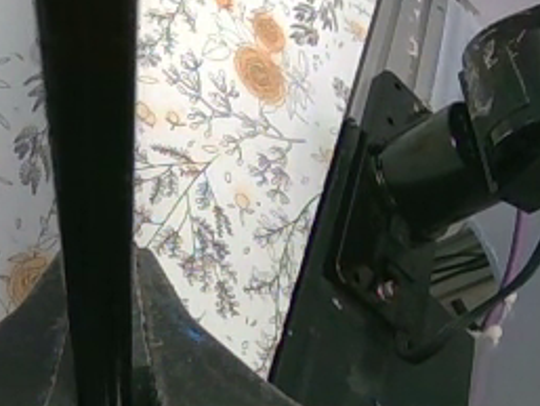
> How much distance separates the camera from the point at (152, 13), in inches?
17.3 in
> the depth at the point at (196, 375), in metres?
0.090 m
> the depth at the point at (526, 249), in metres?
0.626 m
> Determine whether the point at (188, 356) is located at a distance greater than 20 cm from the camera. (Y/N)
N
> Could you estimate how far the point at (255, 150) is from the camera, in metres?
0.453 m
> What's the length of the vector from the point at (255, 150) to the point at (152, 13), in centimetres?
9.3 cm
